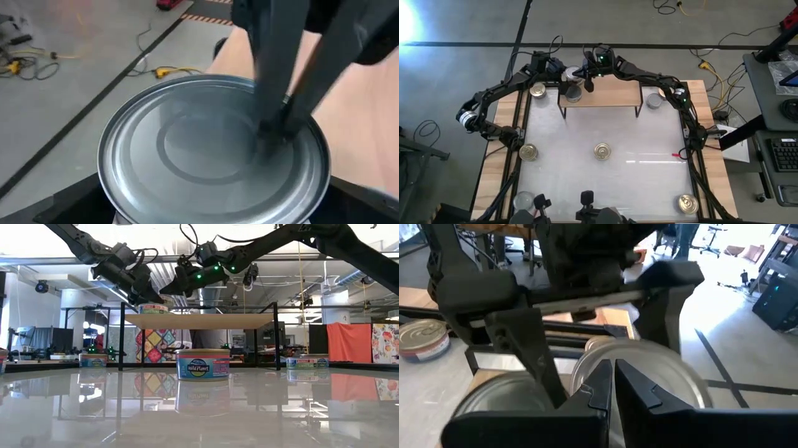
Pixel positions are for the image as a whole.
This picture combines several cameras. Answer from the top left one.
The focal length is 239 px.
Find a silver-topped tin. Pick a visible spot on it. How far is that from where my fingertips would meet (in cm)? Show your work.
Where the fingertips would meet: at (210, 176), depth ≈ 11.0 cm
Silver-topped tin: at (212, 165), depth ≈ 8.6 cm
Forward = object depth − fingertip depth = 8.6 − 11.0 = -2.4 cm
Right of the fingertips ≈ -0.2 cm
Down from the fingertips ≈ -0.8 cm
Total distance = √(forward² + right² + down²) = √((-2.4)² + (-0.2)² + (-0.8)²) = 2.5 cm
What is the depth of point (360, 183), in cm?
16.6
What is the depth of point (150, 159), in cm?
8.8
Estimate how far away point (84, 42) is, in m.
2.309
